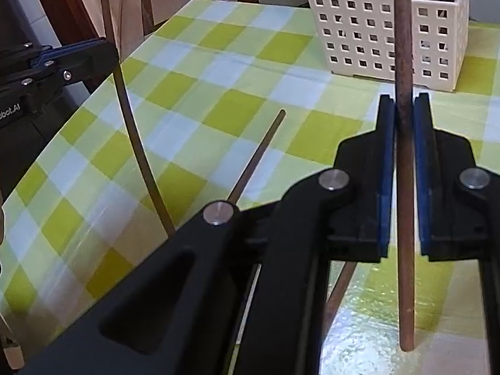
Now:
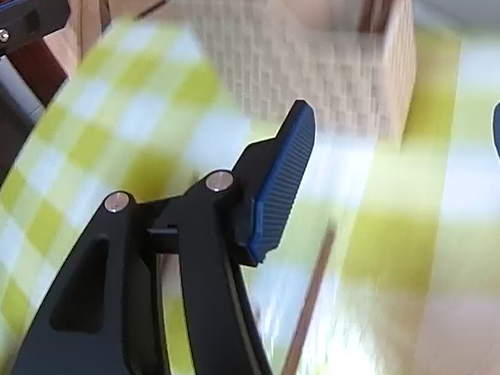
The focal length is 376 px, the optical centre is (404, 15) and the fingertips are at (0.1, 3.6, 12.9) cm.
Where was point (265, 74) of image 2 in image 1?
[359, 33]
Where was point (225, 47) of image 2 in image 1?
[328, 10]
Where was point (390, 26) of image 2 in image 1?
[456, 0]
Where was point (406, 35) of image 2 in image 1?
[464, 11]
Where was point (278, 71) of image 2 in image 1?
[372, 24]
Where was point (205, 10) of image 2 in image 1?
out of view
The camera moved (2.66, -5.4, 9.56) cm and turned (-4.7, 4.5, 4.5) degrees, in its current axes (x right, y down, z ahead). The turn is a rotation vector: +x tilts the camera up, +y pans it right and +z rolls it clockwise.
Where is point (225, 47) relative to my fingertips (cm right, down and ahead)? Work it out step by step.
Same point in image 1: (328, 10)
Lens distortion: too large to triangulate
Depth by eye ≈ 23.1 cm
Right of the camera ≈ -12.0 cm
Down from the camera ≈ 2.1 cm
From the fingertips = (right, down, depth) − fingertips = (-12.0, 2.1, 23.1) − (0.1, 3.6, 12.9) = (-12.1, -1.5, 10.2) cm
Between the fingers? no
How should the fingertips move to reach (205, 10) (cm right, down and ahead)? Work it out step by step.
Same point in image 1: out of view, so can't triangulate
Depth by eye ≈ 21.0 cm
Right of the camera ≈ -12.4 cm
Down from the camera ≈ -0.3 cm
From the fingertips = (right, down, depth) − fingertips = (-12.4, -0.3, 21.0) − (0.1, 3.6, 12.9) = (-12.5, -3.9, 8.1) cm
Between the fingers? no
